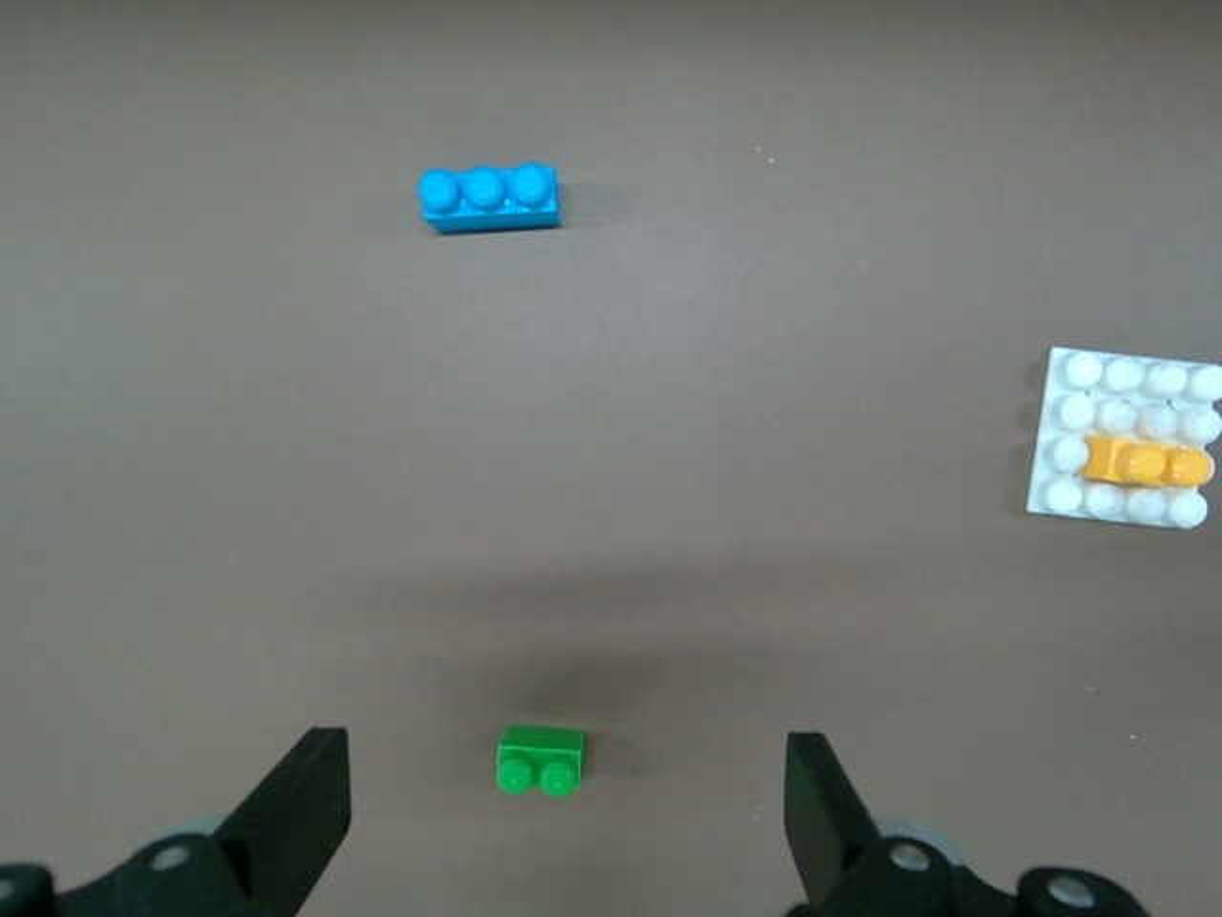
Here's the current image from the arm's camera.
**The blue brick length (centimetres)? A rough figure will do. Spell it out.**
nine centimetres

